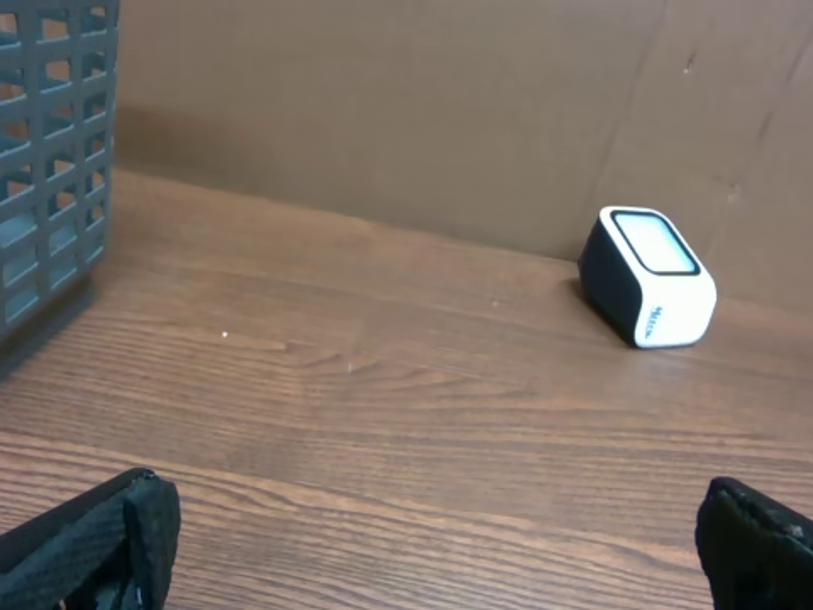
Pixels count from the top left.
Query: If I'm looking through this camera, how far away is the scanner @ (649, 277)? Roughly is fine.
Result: Around 48 cm
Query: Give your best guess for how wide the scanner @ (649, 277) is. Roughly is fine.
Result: Around 14 cm
